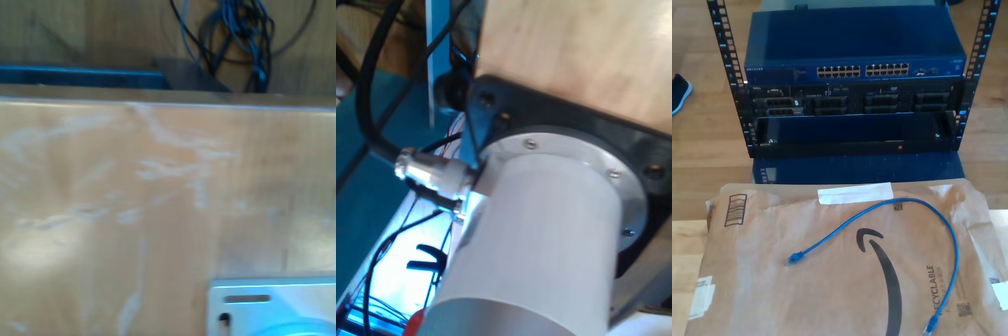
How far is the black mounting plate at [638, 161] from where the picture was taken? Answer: 25.3cm.
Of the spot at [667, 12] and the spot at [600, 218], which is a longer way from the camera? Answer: The spot at [600, 218].
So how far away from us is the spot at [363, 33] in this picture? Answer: 121.2cm.
